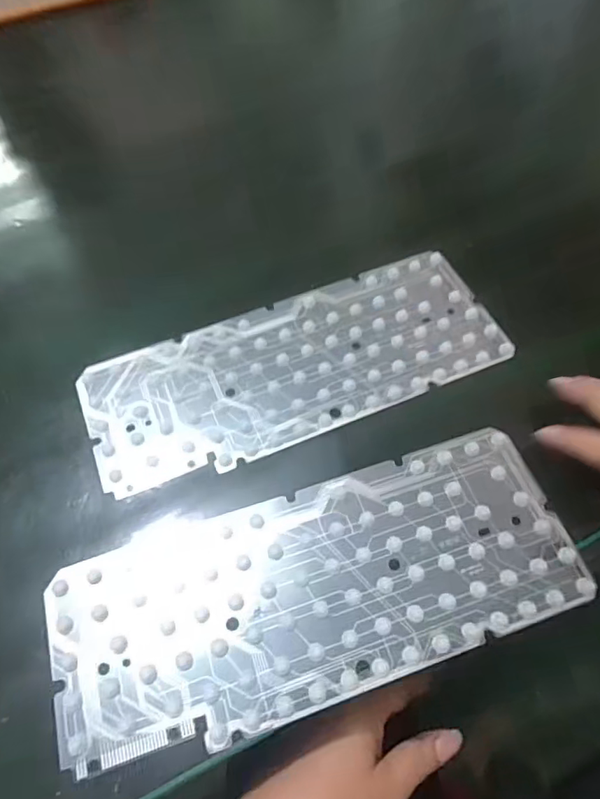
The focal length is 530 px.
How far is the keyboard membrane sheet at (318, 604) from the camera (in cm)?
29.3
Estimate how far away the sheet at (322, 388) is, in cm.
36.6
